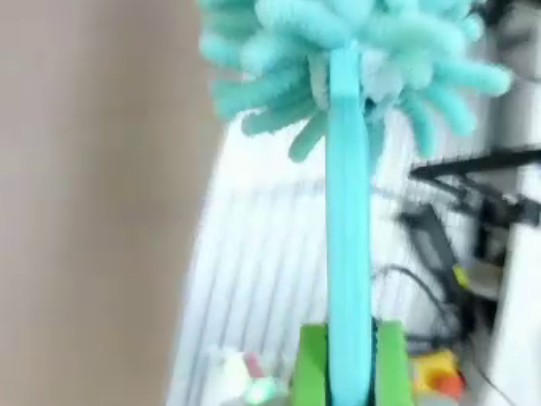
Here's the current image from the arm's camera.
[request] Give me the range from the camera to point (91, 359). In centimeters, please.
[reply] 54.1
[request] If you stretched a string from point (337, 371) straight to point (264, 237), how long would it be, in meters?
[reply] 0.656
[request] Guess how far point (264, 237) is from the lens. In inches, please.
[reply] 30.5
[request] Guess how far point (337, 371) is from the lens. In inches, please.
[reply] 4.7
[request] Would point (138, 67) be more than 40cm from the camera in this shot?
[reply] yes
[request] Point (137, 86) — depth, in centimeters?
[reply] 57.0
